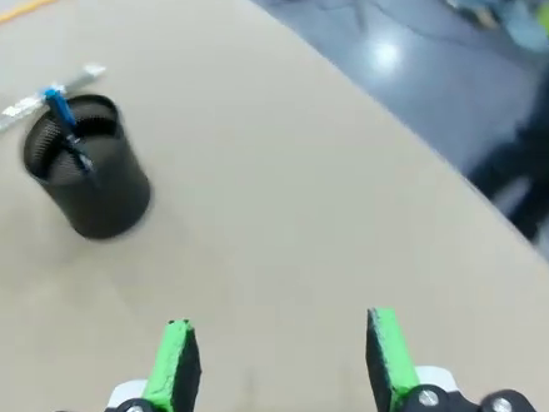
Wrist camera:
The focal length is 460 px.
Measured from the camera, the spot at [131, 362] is 29 cm away.
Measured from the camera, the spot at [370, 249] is 33 cm away.
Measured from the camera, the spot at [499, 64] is 159 cm away.
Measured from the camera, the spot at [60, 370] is 29 cm away.
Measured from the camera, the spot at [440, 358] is 29 cm away.
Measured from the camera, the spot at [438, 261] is 33 cm away.
